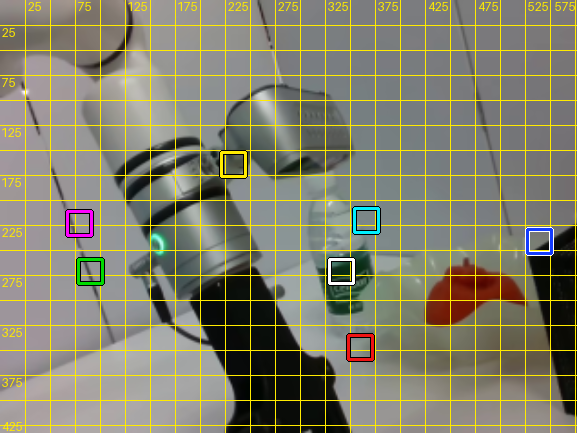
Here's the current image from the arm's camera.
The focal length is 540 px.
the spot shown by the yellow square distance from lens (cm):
33.1
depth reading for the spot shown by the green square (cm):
84.4
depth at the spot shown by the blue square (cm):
55.3
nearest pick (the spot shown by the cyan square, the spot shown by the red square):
spot shown by the red square
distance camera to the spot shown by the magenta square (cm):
83.2
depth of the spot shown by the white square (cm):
55.9
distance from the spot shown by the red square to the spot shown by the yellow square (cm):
29.0
